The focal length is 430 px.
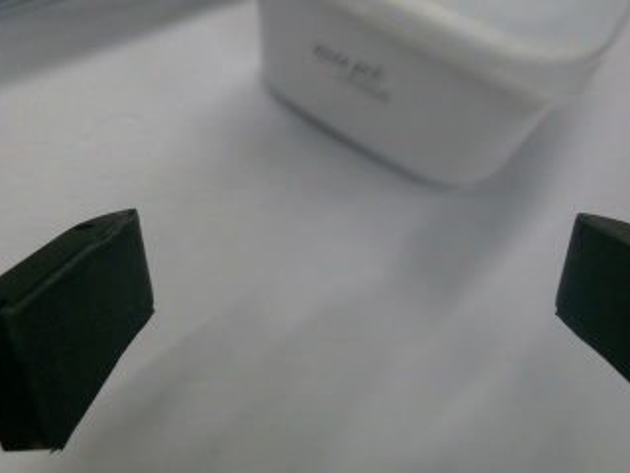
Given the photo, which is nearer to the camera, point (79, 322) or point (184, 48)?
point (79, 322)

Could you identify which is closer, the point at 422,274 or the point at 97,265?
the point at 97,265

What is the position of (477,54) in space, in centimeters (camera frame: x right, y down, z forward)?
(4.0, -4.4, 10.3)

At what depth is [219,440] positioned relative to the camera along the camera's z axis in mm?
107

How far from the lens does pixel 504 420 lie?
114mm

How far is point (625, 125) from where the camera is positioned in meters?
0.172

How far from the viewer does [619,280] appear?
0.069 m

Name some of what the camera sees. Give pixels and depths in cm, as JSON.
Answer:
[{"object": "container", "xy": [440, 79], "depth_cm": 11.5}]

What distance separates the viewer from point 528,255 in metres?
0.140

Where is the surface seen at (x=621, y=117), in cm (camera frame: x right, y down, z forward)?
(12.8, -5.0, 17.4)

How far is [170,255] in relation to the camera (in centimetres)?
13.1

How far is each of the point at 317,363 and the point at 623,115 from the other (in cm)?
16.5

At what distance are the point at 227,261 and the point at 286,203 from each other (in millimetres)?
28

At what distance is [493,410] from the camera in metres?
0.115

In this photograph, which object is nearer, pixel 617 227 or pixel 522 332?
pixel 617 227

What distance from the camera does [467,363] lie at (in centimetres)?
12.1

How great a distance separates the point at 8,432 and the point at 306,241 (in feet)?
0.295

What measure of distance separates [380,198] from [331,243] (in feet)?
0.083
